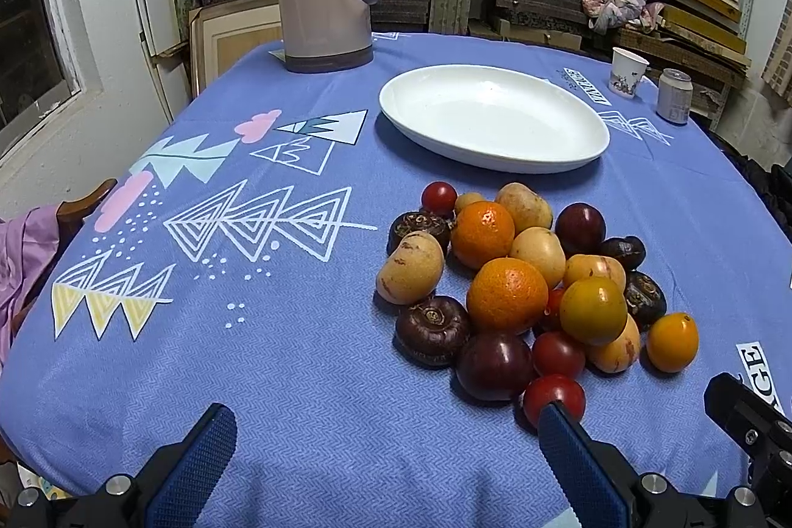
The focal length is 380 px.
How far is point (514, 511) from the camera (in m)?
0.154
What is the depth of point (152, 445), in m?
0.172
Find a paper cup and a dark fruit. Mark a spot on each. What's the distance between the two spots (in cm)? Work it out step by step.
Paper cup: at (629, 67), depth ≈ 46.6 cm
Dark fruit: at (433, 328), depth ≈ 20.4 cm
Difference in the image plane ≈ 58.6 cm
Depth difference = 46.6 - 20.4 = 26.2 cm
Total distance = √(difference in the image plane² + depth difference²) = √(58.6² + 26.2²) = 64.2 cm
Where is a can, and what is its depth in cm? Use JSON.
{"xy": [673, 105], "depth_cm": 43.9}
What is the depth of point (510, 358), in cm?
17.6
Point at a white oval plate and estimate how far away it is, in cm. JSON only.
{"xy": [484, 116], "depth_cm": 39.4}
